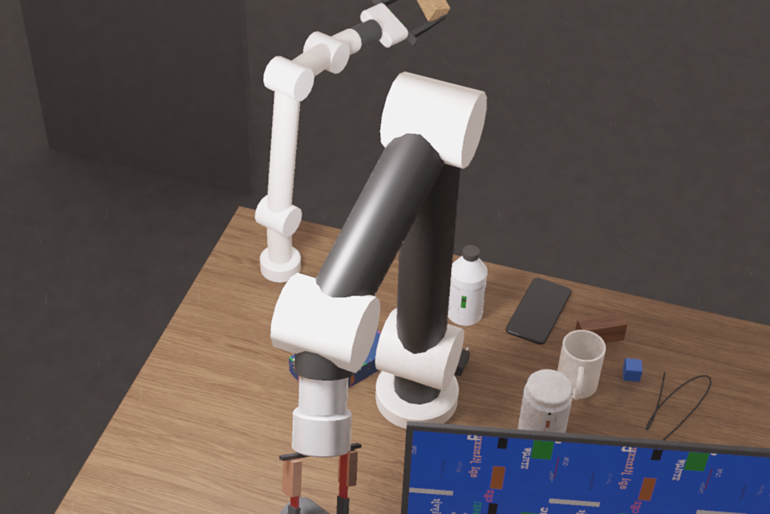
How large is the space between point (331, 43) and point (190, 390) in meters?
0.66

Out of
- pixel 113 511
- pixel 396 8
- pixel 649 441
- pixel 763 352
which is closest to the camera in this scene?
pixel 649 441

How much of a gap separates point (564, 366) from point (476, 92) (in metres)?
0.63

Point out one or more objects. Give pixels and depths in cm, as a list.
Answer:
- jar [546, 402]: 195.2 cm
- mug [581, 361]: 206.4 cm

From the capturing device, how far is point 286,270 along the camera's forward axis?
2295 millimetres

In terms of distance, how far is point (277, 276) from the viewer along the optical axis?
230.1 cm

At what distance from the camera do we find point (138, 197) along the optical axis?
358.9 cm

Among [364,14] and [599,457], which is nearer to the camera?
[599,457]

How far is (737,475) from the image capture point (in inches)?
59.74

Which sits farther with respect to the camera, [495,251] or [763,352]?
[495,251]

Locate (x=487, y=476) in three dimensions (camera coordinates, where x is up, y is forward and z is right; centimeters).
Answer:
(-27.9, 155.6, 13.0)

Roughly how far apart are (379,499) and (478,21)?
105.78 inches

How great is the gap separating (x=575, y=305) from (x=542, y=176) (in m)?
1.46

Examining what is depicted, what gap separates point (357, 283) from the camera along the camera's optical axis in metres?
1.64

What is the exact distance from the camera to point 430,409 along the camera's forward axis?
80.90 inches

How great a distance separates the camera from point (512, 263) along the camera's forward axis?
342.7 centimetres

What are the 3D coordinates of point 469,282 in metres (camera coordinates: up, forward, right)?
(-0.045, 2.173, 0.150)

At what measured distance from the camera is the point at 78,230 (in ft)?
11.41
